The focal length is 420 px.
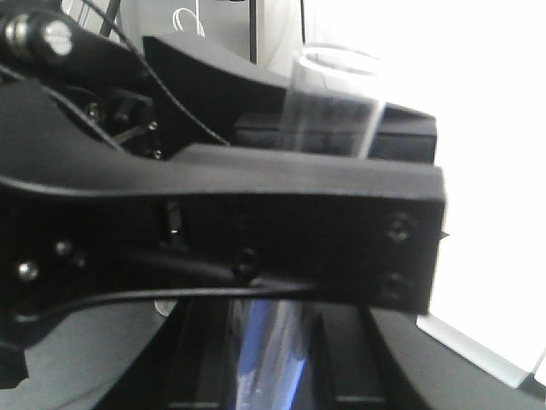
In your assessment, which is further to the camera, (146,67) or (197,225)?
(146,67)

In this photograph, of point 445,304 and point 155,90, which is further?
point 445,304

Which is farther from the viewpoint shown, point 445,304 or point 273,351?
point 445,304

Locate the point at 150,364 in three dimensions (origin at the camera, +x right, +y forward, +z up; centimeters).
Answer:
(-2.3, 8.0, -3.2)

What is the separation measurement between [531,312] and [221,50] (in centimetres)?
67.1

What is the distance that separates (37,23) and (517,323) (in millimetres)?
681

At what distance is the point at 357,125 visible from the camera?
7.8cm

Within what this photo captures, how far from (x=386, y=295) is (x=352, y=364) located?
24mm

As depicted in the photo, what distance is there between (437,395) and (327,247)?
28 millimetres

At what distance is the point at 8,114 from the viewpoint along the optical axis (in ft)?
0.225

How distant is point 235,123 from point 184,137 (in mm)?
25

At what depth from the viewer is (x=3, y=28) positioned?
0.111m

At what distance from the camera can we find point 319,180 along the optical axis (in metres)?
0.063

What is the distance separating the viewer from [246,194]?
6.1 cm

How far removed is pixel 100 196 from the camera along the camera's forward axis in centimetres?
6.0

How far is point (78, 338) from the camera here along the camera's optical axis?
54.9 centimetres

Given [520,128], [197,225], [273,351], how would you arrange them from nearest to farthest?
1. [197,225]
2. [273,351]
3. [520,128]

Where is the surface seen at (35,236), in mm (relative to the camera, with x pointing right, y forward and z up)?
(-36, 64, -7)

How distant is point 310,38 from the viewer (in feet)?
3.313

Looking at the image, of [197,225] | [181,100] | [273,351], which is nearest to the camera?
[197,225]

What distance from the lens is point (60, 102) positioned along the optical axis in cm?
12.7

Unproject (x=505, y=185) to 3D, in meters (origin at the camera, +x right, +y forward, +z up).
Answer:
(0.397, 0.729, 0.012)

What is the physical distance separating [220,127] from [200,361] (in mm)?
65
